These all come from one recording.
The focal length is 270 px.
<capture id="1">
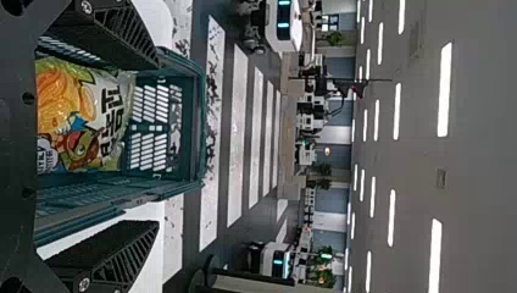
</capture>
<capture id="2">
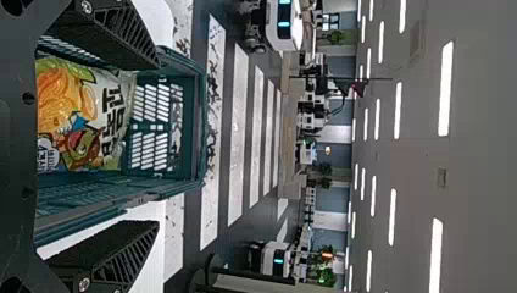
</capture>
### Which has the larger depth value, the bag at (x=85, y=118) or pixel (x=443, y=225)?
Pixel (x=443, y=225).

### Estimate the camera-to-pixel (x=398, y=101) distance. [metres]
5.84 metres.

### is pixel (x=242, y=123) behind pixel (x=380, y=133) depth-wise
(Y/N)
N.

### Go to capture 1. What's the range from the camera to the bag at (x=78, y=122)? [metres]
0.34 metres.

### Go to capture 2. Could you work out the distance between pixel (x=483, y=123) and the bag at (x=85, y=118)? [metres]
3.49 metres.

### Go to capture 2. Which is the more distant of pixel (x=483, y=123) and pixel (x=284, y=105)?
Pixel (x=284, y=105).

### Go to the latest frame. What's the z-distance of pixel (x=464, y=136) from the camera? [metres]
3.06 metres.

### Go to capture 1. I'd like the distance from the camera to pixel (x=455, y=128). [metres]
3.27 metres.

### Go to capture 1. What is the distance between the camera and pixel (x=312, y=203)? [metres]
13.48 metres.

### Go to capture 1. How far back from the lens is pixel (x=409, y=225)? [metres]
4.73 metres.

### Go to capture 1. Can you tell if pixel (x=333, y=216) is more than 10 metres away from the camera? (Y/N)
Y.

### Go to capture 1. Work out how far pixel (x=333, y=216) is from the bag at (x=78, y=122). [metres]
14.00 metres.

